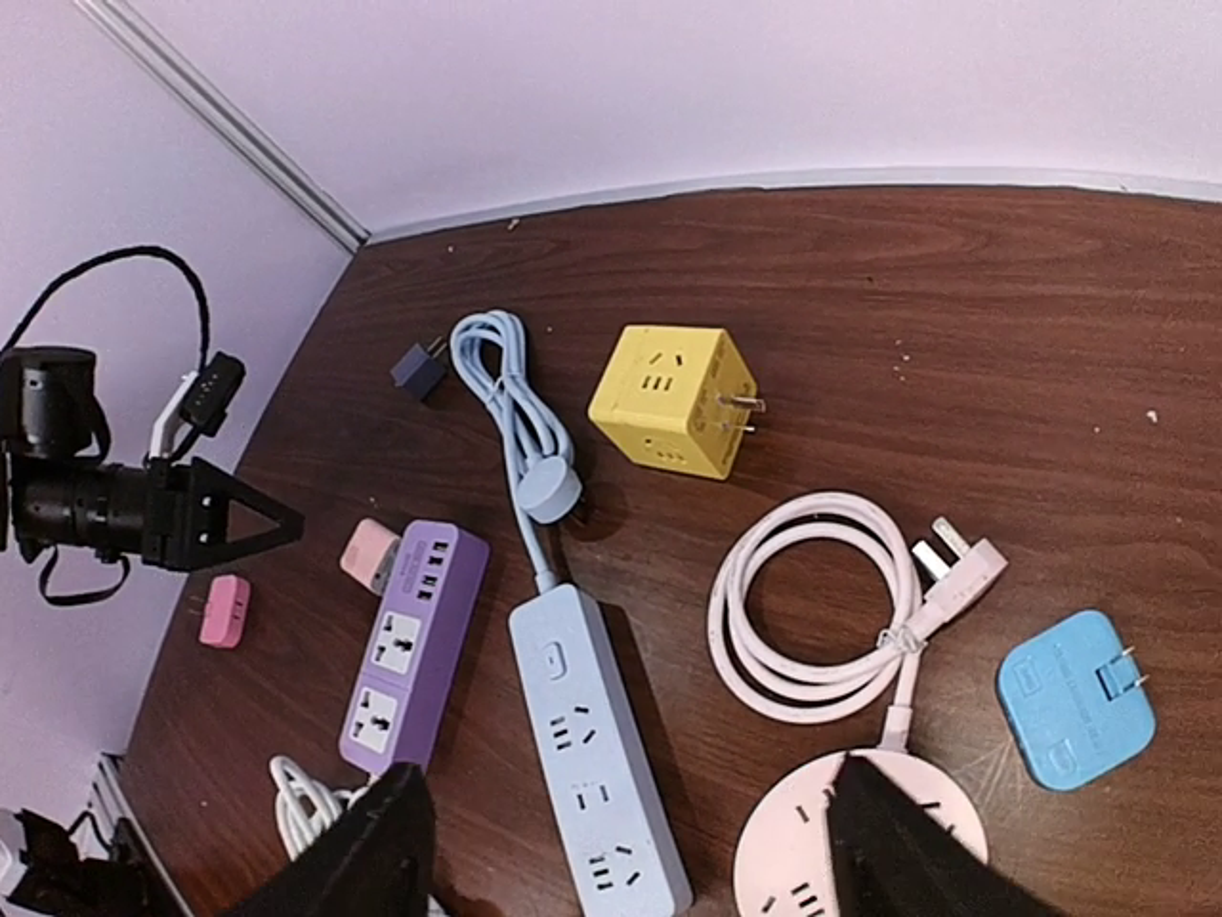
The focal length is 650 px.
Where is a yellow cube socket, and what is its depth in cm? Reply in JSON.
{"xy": [673, 400], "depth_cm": 30.6}
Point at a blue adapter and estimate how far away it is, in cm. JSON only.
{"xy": [1074, 698], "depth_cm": 19.9}
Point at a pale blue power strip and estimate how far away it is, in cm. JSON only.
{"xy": [596, 767], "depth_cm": 27.1}
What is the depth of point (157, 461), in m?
0.319
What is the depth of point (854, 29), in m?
0.313
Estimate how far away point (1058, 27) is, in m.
0.247
